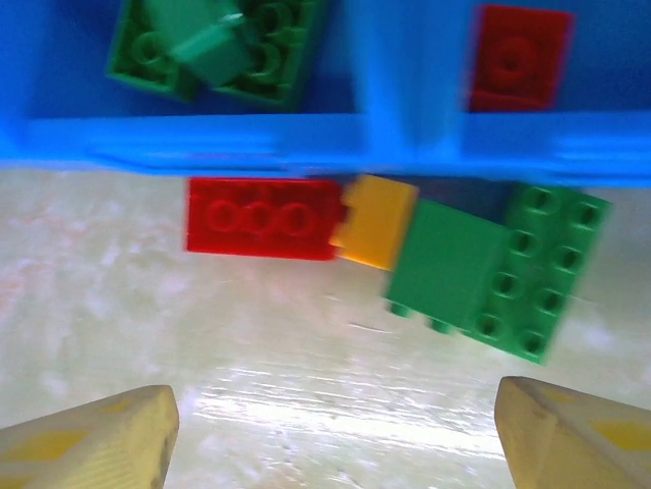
Prompt: How long would a straight line from the orange-yellow brick at pixel (378, 221) to the red brick at pixel (262, 217) be? Round it.
Response: Around 0.05 meters

Prompt: How big is the orange-yellow brick at pixel (378, 221) along its longest side? Round it.
Response: Around 0.03 meters

Prompt: The orange-yellow brick at pixel (378, 221) — how wide is it in reality? Round it.
Response: Around 0.02 meters

